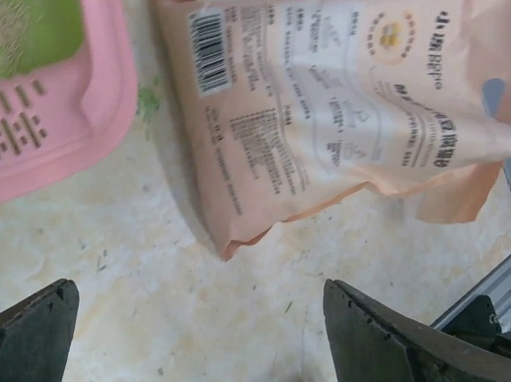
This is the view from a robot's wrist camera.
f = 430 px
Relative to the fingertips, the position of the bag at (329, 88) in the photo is higher.
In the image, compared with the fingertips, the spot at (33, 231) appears higher.
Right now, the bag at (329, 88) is 26.6cm from the gripper tips.
